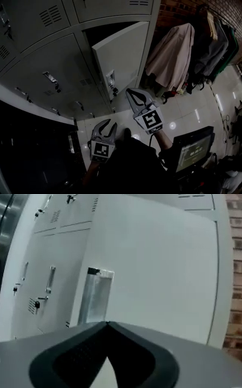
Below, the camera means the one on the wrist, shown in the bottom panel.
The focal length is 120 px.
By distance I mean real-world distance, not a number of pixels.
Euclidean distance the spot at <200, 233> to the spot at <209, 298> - 134 millimetres
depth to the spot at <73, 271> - 384 millimetres
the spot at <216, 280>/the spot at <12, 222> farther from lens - The spot at <12, 222>
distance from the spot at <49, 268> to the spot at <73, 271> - 161 millimetres
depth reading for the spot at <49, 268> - 456 millimetres
